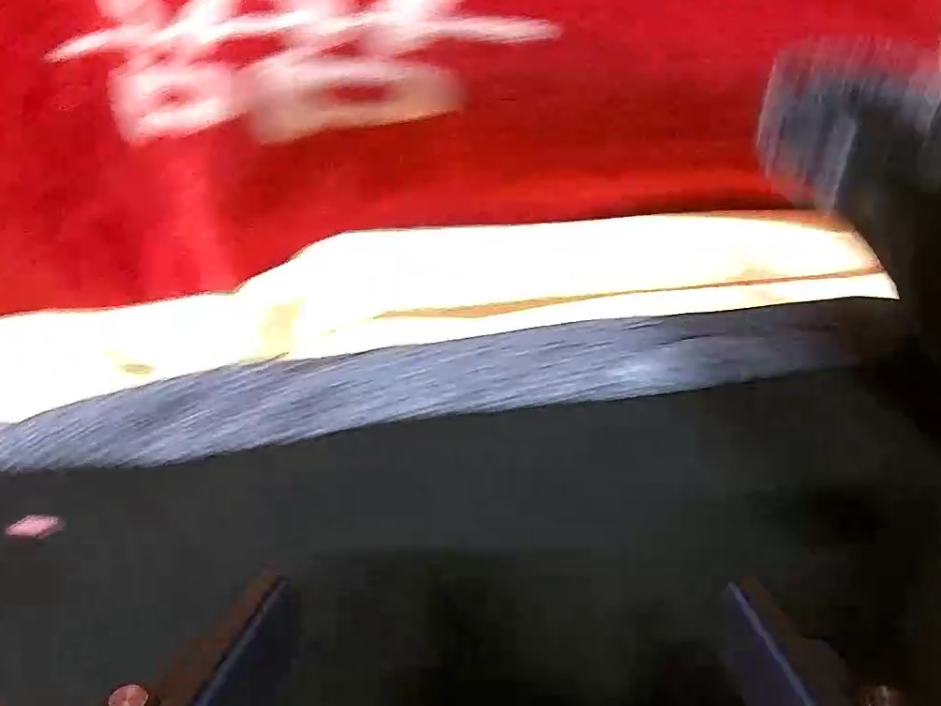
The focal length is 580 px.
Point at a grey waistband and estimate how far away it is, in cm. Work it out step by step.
Location: (232, 408)
Edge pixels: (383, 349), (393, 421)
Span in the image = √((393 − 383)² + (421 − 349)²) = 73 px
Physical span ≈ 2.9 cm
Depth = focal length × physical span ÷ span in the image = 580 × 2.9 ÷ 73 = 23.0 cm
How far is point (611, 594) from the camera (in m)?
0.185
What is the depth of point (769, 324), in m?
0.235
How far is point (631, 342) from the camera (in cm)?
23.0
